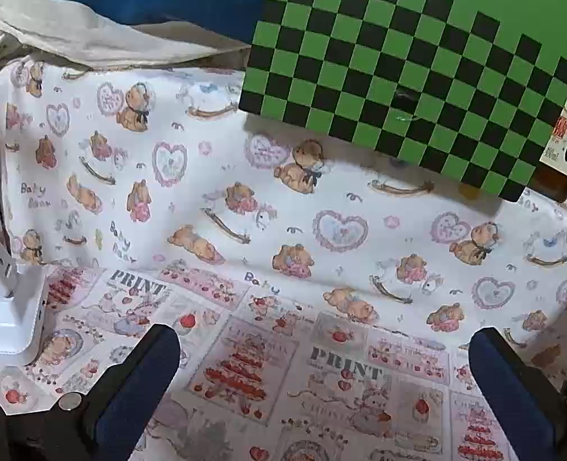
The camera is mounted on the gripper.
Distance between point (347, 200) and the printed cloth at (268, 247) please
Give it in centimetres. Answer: 6.9 cm.
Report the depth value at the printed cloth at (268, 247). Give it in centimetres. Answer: 25.1 cm.
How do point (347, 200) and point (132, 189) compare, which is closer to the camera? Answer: Point (347, 200).
